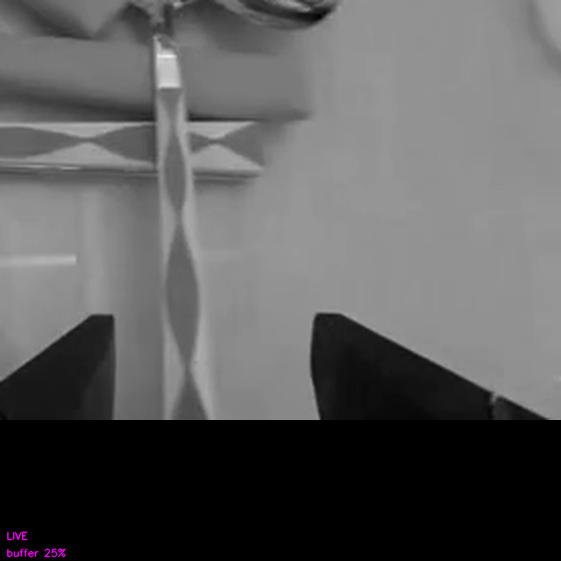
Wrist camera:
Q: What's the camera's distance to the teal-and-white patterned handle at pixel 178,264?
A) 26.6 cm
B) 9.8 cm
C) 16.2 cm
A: C) 16.2 cm
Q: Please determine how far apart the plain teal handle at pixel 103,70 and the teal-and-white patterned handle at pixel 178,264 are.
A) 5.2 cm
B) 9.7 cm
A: A) 5.2 cm
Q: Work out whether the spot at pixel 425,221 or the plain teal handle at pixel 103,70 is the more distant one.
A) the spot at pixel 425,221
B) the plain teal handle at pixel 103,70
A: A) the spot at pixel 425,221
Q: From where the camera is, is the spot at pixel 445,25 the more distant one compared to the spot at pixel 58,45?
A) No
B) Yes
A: B) Yes
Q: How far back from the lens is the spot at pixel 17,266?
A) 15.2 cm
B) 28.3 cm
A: A) 15.2 cm
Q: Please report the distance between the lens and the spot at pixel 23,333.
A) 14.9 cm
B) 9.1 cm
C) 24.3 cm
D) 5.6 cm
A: A) 14.9 cm
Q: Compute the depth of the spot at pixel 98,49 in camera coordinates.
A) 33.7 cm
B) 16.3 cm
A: B) 16.3 cm
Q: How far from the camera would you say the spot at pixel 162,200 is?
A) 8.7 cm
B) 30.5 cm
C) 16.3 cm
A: C) 16.3 cm
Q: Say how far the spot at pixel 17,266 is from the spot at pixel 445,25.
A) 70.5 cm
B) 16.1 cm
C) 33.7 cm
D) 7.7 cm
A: B) 16.1 cm
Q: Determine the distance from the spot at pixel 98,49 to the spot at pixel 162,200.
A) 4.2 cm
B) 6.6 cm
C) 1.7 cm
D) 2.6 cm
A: A) 4.2 cm
